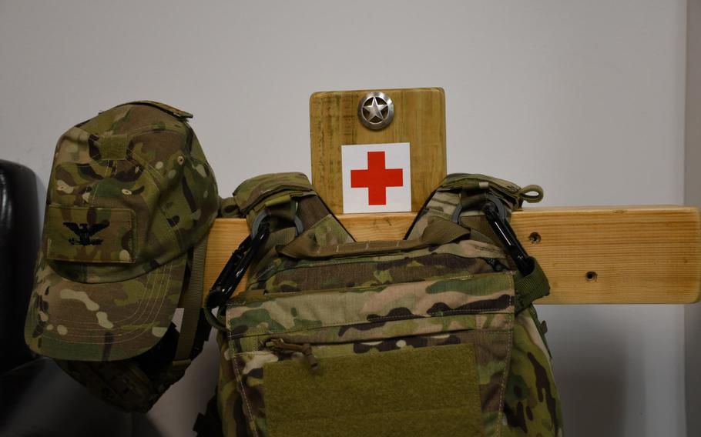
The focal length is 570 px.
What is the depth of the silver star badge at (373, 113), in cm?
67.7
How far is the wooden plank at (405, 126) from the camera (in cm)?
68.9
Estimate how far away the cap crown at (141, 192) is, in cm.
60.2
